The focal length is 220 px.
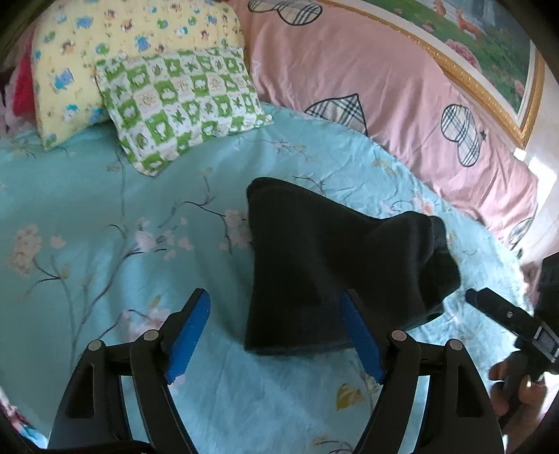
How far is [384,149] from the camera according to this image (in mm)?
498

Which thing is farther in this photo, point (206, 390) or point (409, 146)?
point (409, 146)

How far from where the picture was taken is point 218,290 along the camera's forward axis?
182 millimetres

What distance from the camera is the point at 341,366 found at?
15.9 cm

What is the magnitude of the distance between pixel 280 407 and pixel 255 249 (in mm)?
127

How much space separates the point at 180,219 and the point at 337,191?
0.844ft

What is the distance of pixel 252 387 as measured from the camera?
0.431 ft

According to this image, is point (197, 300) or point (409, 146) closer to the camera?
point (197, 300)

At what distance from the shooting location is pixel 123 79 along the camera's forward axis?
20.5 cm

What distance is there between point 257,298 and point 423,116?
1.961 ft

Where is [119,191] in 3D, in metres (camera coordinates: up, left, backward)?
(0.055, 0.198, -0.219)

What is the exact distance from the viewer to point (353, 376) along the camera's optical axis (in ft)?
0.504

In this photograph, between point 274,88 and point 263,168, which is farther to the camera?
point 274,88

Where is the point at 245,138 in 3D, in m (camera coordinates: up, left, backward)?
(0.194, 0.059, -0.402)

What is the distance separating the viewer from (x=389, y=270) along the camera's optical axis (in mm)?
169

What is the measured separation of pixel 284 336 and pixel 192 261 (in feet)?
0.380

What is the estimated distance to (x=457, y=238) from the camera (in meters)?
0.395

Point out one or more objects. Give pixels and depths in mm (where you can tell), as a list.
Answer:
- pink quilt [367, 76]: 390 mm
- green-and-white checked pillow [181, 105]: 282 mm
- turquoise bedsheet [105, 210]: 192 mm
- yellow pillow [88, 53]
